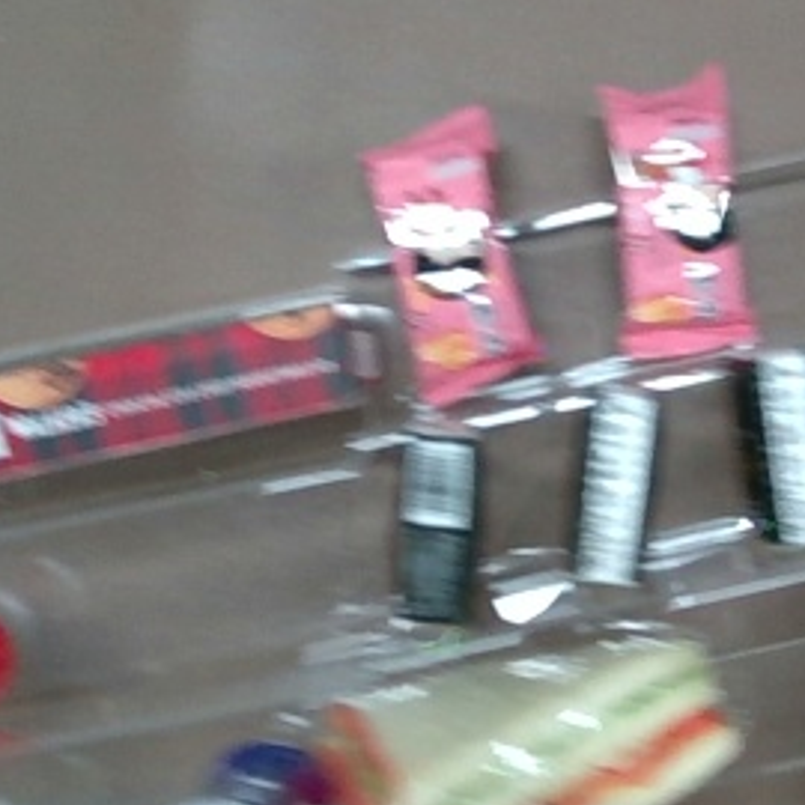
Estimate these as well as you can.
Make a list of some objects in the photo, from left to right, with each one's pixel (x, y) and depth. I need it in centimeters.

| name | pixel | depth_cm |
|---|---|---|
| pink snack packet | [469, 329] | 50.7 |
| pink snack packet | [672, 150] | 50.0 |

